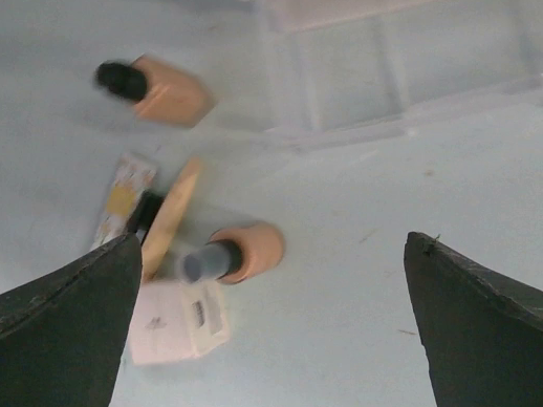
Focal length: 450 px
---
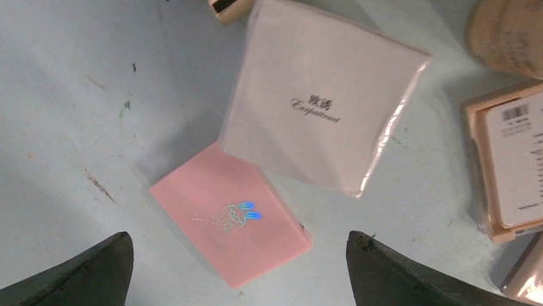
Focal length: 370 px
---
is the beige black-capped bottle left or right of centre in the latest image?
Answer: right
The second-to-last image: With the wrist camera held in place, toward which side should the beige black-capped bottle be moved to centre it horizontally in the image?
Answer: right
